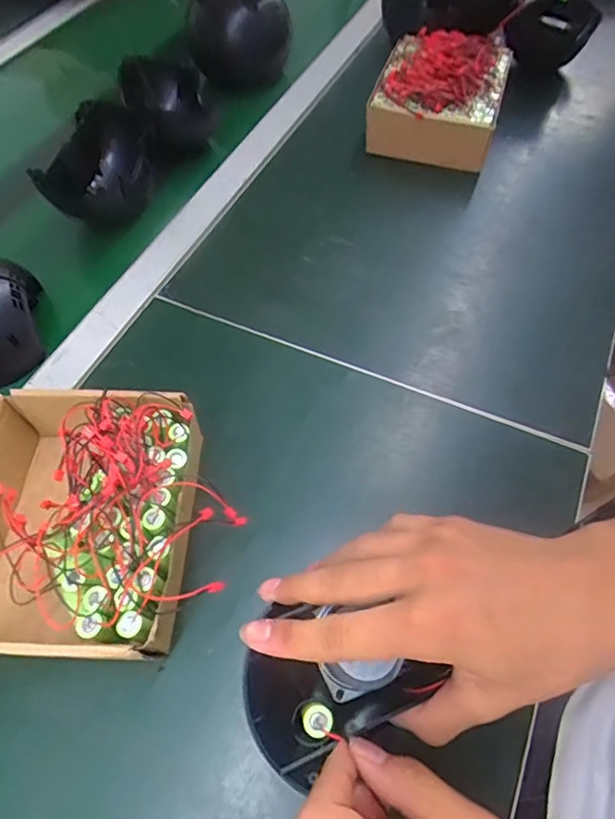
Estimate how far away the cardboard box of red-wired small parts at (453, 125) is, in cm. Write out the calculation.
Edge pixels: (367, 103), (501, 103)
Real size: about 15.8 cm
Size in pixels = 501 - 367 = 134 px
Focal length: about 520 px
Distance = focal length * real size / size in pixels = 520 * 15.8 / 134 = 61.3 cm
